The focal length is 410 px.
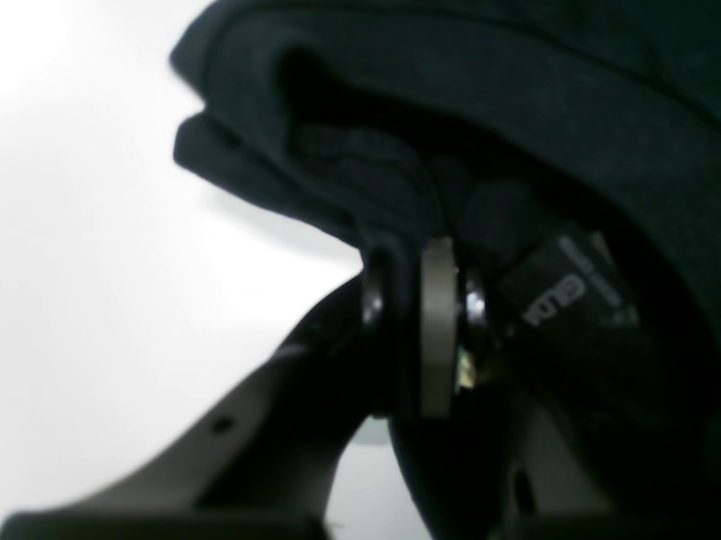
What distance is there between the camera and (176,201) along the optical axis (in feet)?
0.447

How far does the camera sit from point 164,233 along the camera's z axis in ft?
0.462

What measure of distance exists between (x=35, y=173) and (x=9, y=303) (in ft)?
0.180

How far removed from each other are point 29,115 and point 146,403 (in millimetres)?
104

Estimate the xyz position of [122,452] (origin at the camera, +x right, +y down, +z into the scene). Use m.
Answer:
(-0.094, 0.073, 0.178)

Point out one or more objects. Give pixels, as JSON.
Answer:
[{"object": "neck label", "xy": [569, 292]}, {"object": "T-shirt", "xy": [607, 109]}]

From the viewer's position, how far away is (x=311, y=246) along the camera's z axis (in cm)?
12.8

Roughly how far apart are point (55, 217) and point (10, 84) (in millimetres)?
42

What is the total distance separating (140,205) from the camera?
14.0cm

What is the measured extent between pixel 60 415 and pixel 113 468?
30mm

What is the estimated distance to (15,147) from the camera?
14.8 cm

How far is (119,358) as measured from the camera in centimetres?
16.3

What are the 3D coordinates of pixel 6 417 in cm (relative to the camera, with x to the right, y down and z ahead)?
(-14.7, 6.2, 19.2)

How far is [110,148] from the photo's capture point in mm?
138

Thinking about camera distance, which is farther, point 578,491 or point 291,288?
point 291,288

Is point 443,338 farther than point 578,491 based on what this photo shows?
Yes

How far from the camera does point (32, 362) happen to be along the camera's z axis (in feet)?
0.580

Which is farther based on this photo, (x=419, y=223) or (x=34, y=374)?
(x=34, y=374)
